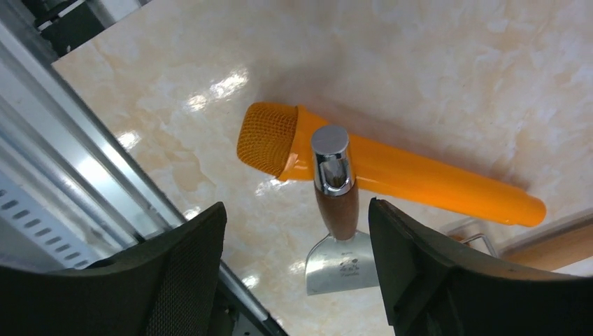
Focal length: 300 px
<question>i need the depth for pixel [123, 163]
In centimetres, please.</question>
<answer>Roughly 23.0 centimetres from the viewpoint.</answer>
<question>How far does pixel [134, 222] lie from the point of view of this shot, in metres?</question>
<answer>About 0.259 metres from the camera.</answer>
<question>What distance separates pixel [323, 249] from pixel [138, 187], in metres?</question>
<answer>~0.166 metres</answer>
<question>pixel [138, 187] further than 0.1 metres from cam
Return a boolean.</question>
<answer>True</answer>
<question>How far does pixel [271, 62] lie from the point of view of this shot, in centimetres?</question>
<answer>It's 19.4 centimetres away.</answer>
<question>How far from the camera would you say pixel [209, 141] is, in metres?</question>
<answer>0.222 metres, roughly.</answer>
